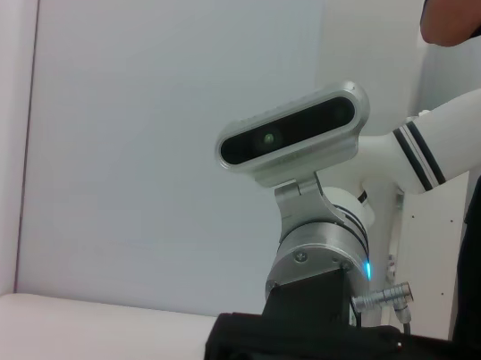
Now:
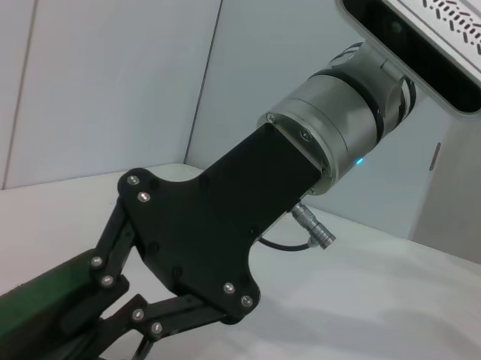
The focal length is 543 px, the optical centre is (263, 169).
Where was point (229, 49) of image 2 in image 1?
[49, 150]
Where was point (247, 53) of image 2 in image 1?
[71, 151]
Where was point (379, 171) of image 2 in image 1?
[245, 257]
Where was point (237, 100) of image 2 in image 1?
[69, 207]
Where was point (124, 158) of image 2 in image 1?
out of view
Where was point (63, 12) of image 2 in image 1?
out of view
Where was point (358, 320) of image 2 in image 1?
out of view
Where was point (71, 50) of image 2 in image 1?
out of view
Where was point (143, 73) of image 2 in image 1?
out of view
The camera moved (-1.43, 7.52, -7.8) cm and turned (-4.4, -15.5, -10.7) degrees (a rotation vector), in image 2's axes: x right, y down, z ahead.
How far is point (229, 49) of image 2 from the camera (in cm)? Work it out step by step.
Match in image 1: (49, 150)
Lens distortion: small
Corrected for the turn = (49, 150) rotated by (4.4, 15.5, 10.7) degrees = (215, 87)
Shift in y = 87 - 49 = 38 px
Pixels from centre = 87 - 169 = -82 px
Depth = (focal length · move down - pixels from centre · move ahead) / shift = (543 · 7.52 - (-82) · (-7.8)) / 38 = (4083.36 - 639.6) / 38 = 3443.76 / 38 = 90.6 cm
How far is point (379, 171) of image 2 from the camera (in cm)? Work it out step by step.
Match in image 1: (245, 257)
Lens distortion: small
Corrected for the turn = (245, 257) rotated by (4.4, 15.5, 10.7) degrees = (380, 225)
Shift in y = 225 - 171 = 54 px
Pixels from centre = 225 - 169 = 56 px
Depth = (focal length · move down - pixels from centre · move ahead) / shift = (543 · 7.52 - 56 · (-7.8)) / 54 = (4083.36 - (-436.8)) / 54 = 4520.16 / 54 = 83.7 cm
